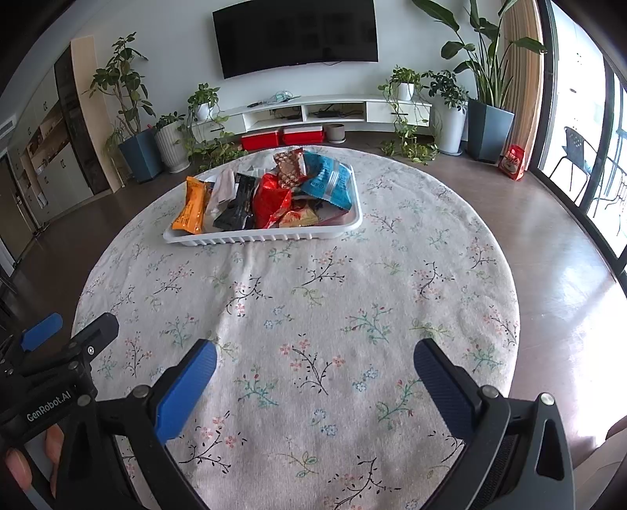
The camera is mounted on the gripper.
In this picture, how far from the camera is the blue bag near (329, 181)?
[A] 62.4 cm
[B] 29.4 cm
[B] 29.4 cm
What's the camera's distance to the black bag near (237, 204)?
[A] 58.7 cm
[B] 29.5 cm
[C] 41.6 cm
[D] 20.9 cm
[B] 29.5 cm
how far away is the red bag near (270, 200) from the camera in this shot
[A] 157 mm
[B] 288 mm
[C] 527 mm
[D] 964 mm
[B] 288 mm
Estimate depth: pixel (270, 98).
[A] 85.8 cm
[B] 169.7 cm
[B] 169.7 cm
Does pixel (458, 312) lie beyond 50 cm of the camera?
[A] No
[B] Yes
[A] No
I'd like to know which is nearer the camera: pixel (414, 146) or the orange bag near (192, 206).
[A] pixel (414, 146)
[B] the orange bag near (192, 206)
[B] the orange bag near (192, 206)
